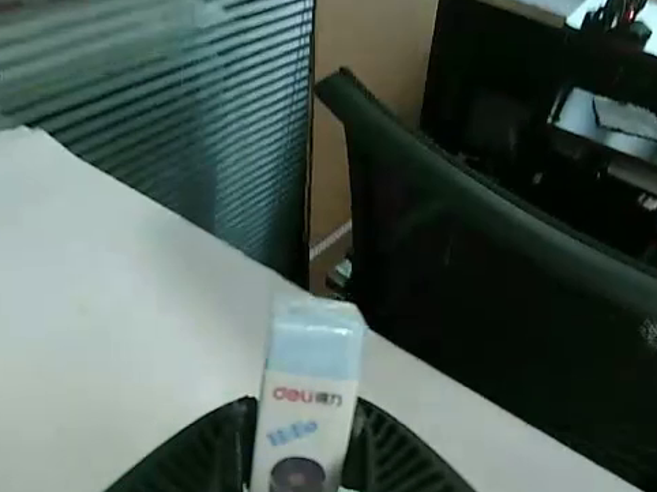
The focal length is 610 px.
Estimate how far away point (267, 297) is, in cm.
63.5
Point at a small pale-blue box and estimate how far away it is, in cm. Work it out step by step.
Pixel: (307, 375)
Edges: (253, 453), (341, 467)
Size in the image = sqrt((341 - 253)**2 + (467 - 453)**2) = 89 px
True size ~ 1.8 cm
Distance = focal length * true size / size in the image = 610 * 1.8 / 89 = 12.3 cm
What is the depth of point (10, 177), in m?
0.71
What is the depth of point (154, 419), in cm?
51.4
